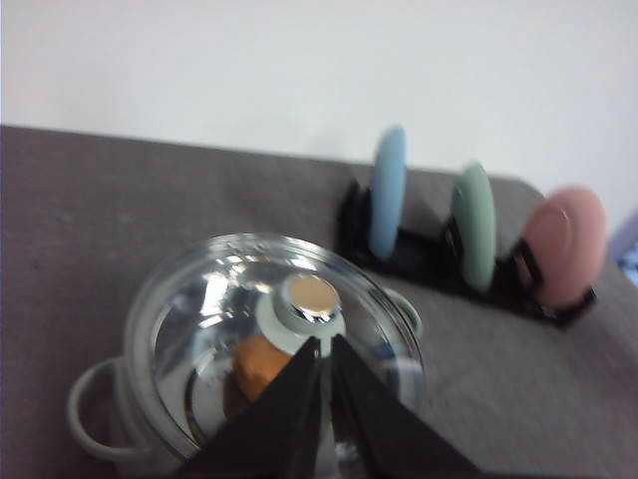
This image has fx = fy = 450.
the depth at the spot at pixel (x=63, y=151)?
Roughly 66.7 centimetres.
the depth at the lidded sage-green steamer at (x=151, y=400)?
Roughly 29.4 centimetres.
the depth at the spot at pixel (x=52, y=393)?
Roughly 41.2 centimetres.
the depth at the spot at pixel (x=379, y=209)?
Roughly 60.2 centimetres.
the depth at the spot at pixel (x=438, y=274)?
Roughly 74.0 centimetres.
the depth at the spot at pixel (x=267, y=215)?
Roughly 72.3 centimetres.
